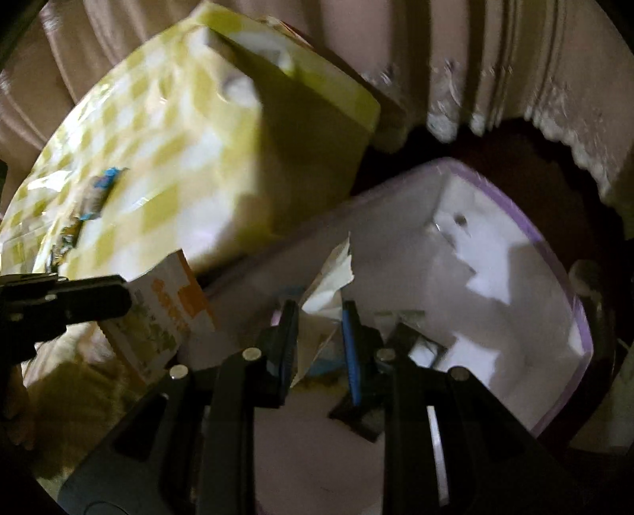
Input: Determine the distance from the cream snack packet at (326,285) to the yellow checked tablecloth at (177,130). Measure in cm. Return JSON.
Output: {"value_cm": 33.9}
Input: The spot at pixel (302,114) and the spot at pixel (214,73): distance in cm? Return JSON.
Output: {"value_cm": 15.3}
Input: What distance is the cream snack packet at (326,285) from the camera at in cm? Return JSON.
Output: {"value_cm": 11.2}
